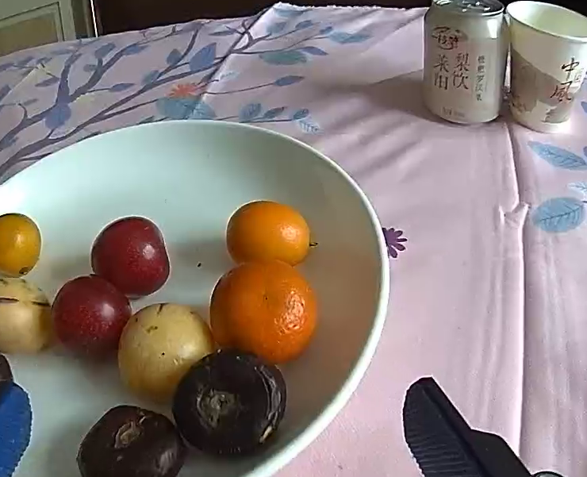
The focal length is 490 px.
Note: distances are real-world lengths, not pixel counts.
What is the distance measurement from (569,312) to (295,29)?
40.4cm

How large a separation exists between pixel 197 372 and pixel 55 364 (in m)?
0.093

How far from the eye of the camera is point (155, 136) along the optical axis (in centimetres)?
31.4

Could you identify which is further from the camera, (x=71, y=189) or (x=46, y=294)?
(x=71, y=189)

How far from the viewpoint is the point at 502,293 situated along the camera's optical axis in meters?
0.237

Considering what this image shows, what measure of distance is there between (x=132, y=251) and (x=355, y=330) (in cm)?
11.0

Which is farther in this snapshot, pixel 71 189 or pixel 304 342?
pixel 71 189

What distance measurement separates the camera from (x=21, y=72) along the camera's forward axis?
51.1 cm

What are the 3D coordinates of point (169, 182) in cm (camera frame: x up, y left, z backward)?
(3.6, 7.9, -30.6)

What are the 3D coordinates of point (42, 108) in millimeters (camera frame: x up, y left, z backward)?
(136, 252, -438)

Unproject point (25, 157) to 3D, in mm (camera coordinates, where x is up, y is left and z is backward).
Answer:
(71, 226, -368)

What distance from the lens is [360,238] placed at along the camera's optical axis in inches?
9.19

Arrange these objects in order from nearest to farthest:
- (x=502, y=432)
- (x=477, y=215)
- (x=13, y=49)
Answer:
(x=502, y=432) < (x=477, y=215) < (x=13, y=49)

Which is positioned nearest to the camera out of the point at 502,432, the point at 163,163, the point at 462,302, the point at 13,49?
the point at 502,432

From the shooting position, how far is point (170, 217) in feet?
0.947

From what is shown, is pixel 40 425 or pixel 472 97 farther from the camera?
pixel 472 97

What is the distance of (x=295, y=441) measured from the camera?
0.514 ft

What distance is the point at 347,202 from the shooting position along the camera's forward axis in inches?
9.86

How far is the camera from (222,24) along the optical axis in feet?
1.693

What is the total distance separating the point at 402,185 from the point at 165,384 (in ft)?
0.635

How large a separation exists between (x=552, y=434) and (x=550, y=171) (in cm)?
18.5

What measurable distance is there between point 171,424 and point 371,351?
8.1cm

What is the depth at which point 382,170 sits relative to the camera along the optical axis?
317mm
